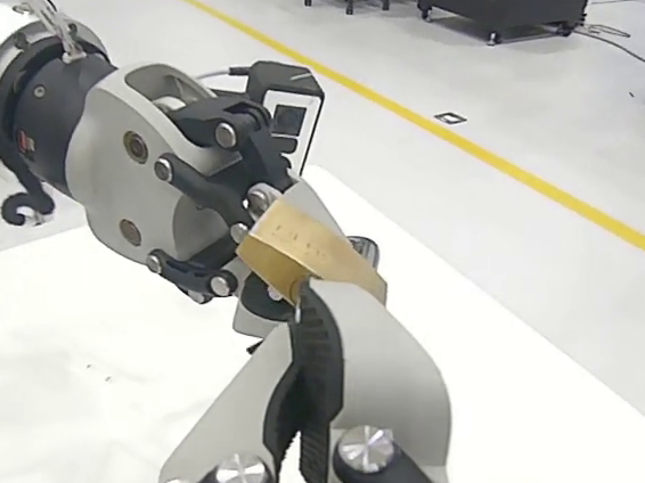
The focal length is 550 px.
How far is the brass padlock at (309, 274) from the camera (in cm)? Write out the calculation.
Physical size ≈ 3.0 cm
Opposite edges: (288, 302), (343, 234)
Size in pixels = √((343 - 288)² + (302 - 234)²) = 87 px
Depth = focal length × physical size / size in pixels = 550 × 3.0 / 87 = 19.0 cm
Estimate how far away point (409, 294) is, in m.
0.521
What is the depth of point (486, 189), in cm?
206.7
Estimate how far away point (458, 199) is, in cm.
200.7
